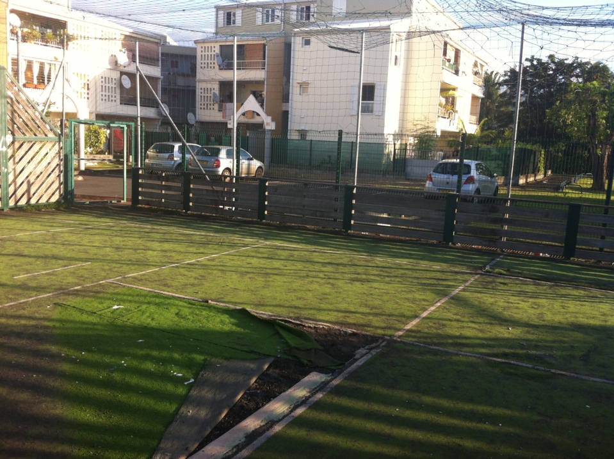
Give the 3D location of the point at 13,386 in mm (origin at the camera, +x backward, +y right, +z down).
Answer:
(-4500, -2230, 1198)

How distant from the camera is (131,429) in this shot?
3975 millimetres

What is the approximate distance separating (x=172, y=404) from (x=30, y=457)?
39.9 inches

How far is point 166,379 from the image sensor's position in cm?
473

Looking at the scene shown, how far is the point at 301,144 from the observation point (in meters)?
18.6

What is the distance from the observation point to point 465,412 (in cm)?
448

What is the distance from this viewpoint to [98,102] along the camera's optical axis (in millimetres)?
38031

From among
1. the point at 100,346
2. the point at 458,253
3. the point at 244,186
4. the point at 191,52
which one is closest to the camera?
the point at 100,346

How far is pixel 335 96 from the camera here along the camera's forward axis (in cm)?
3388

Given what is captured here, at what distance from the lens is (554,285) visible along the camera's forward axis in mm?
8945

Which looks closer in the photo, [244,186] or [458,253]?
[458,253]

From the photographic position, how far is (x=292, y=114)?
36.6 metres

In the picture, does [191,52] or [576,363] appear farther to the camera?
[191,52]

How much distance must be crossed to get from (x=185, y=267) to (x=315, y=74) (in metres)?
28.0

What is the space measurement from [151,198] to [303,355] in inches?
439

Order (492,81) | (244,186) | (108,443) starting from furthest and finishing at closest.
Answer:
(492,81) > (244,186) > (108,443)

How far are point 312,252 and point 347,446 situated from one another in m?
6.76

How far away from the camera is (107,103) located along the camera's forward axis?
1526 inches

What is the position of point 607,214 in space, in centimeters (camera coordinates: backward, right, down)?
(-1077, 548, -28)

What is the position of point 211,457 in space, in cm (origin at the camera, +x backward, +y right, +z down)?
(-374, -60, 144)

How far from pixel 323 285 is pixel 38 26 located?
3388 centimetres

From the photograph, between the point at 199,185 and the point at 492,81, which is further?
the point at 492,81

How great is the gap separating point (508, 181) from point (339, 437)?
33.4ft
